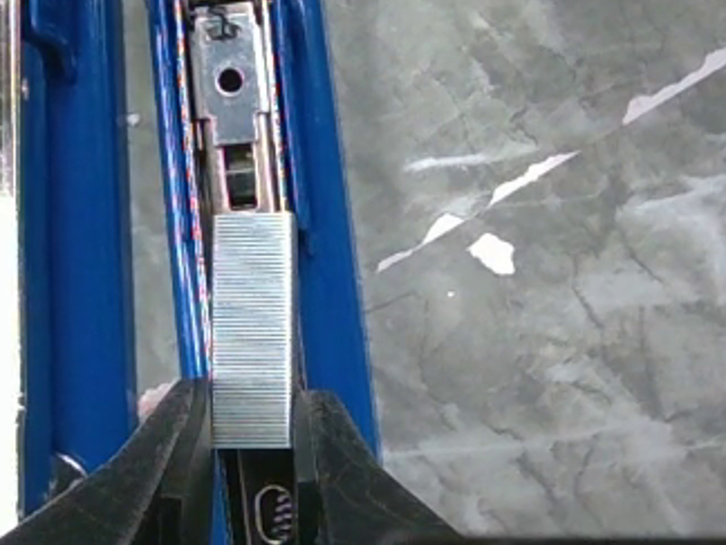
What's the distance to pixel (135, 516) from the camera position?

approximately 9.0 centimeters

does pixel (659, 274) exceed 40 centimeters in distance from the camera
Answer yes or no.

no

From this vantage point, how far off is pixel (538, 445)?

approximately 18.5 centimeters

